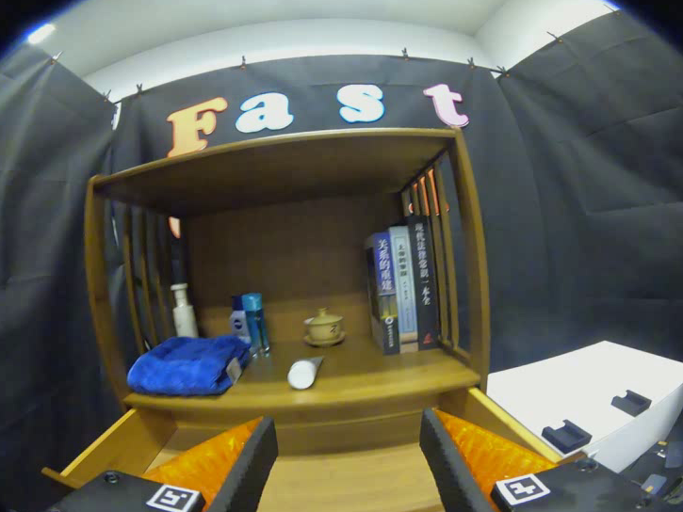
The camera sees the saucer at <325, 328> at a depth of 61.4 centimeters.
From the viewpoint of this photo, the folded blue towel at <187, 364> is 39.0 centimeters away.
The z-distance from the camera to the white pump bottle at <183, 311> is 58.2 centimeters.
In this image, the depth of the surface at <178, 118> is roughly 116.6 centimeters.
